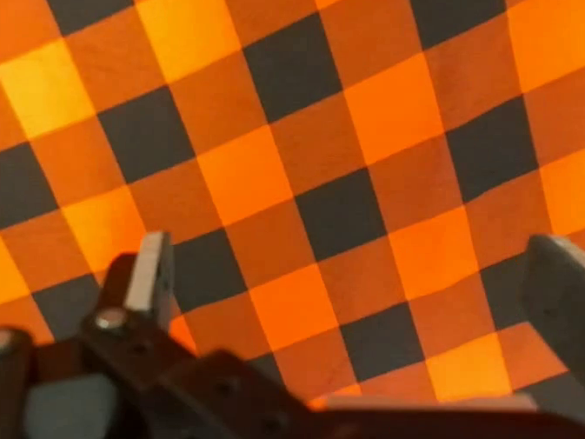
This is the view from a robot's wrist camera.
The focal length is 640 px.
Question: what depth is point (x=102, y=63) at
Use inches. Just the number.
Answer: 12.2

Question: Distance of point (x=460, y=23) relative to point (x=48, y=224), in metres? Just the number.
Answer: 0.237

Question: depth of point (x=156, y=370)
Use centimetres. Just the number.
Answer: 10.3

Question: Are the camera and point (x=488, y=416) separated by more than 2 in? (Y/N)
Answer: Y

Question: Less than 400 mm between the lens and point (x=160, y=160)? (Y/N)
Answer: Y

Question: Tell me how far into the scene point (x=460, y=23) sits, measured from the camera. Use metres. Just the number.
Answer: 0.307

